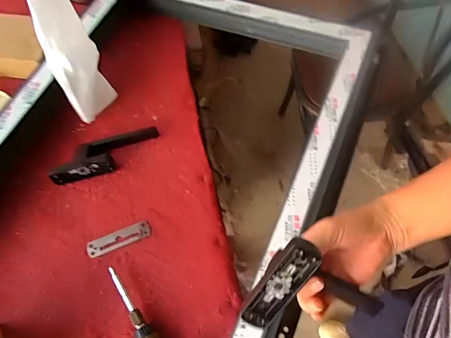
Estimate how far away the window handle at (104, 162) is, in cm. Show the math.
Edges: (49, 177), (159, 132)
True span ≈ 20.1 cm
Span in pixels = √((159 − 49)² + (177 − 132)²) = 119 px
Focal length ≈ 340 px
Depth = focal length × true span ÷ span in pixels = 340 × 20.1 ÷ 119 = 57.4 cm
